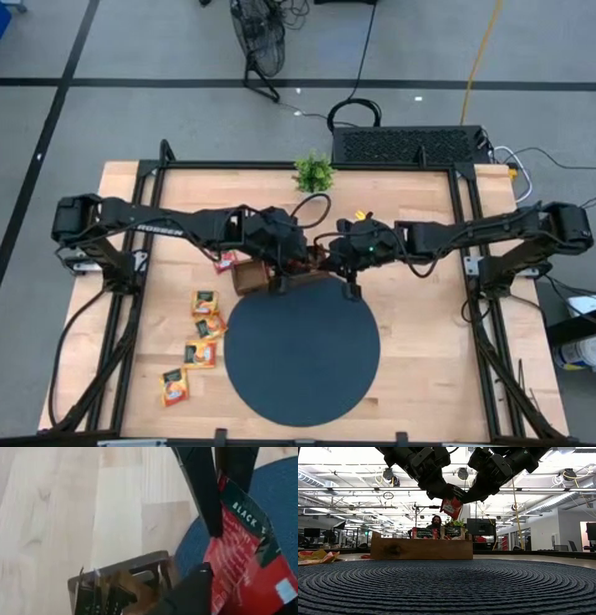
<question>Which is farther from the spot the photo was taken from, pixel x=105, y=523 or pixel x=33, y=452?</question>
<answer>pixel x=33, y=452</answer>
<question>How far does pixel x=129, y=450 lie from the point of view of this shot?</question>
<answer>0.334 m</answer>
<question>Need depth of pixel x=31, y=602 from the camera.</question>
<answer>0.271 m</answer>
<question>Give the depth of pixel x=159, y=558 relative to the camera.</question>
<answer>0.197 m</answer>
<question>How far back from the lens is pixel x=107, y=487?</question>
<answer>0.314 m</answer>
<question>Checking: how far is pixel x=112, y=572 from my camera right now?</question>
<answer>0.190 m</answer>
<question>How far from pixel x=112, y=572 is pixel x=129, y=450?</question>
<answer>0.185 m</answer>
